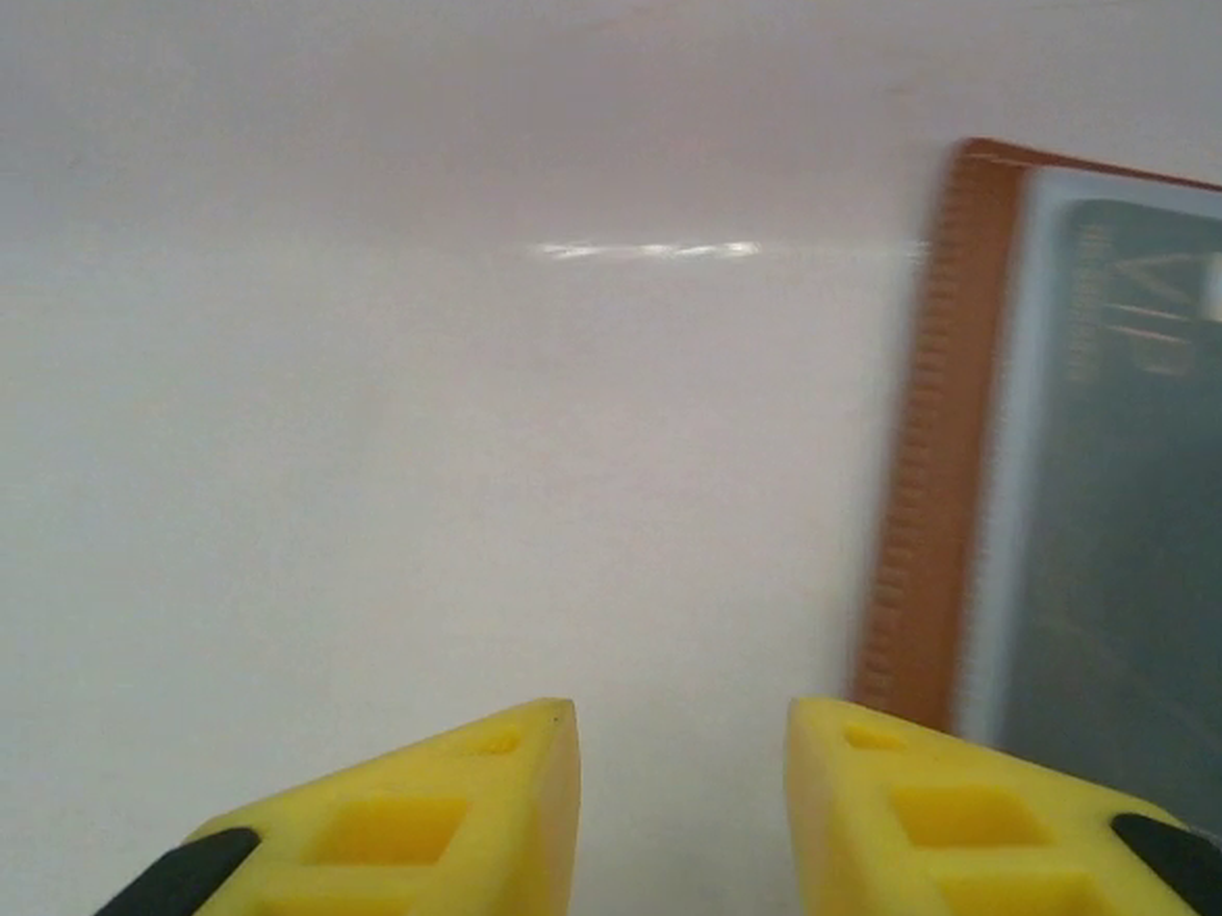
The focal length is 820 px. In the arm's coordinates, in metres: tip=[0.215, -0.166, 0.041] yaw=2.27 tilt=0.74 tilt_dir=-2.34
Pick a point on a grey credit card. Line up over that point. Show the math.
Grey credit card: at (1150, 644)
Where the gripper would land: (700, 723)
Error right in the image ≈ 0.064 m
Error up in the image ≈ 0.010 m
Image right, in the arm's axes = (cos(yaw), sin(yaw)) = (cos(2.27), sin(2.27)) = (-0.644, 0.765)
Image up, in the arm's axes = (-sin(yaw), cos(yaw)) = (-0.765, -0.644)
Move = error right × image right + error up × image up = 0.064 × (-0.644, 0.765) + 0.010 × (-0.765, -0.644) = (-0.049, 0.043) m
Target = tip + move = (0.215, -0.166) + (-0.049, 0.043) = (0.166, -0.123) m
Distance to move = √((-0.049)² + 0.043²) = 0.065 m
Lined up to begin with (within 0.02 m)? 0.065 ≥ 0.02, so no
